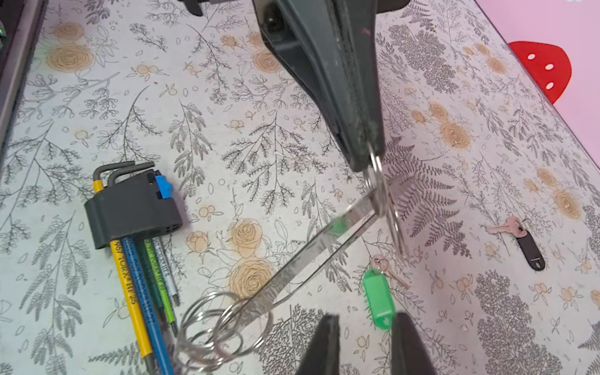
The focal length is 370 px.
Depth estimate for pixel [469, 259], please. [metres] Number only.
0.381
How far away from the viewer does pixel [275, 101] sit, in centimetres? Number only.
43.8
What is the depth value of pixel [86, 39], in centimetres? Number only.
43.1
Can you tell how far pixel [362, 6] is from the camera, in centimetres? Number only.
10.1
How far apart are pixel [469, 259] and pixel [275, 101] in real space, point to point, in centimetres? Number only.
27.3
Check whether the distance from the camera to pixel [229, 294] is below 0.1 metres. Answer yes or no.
no
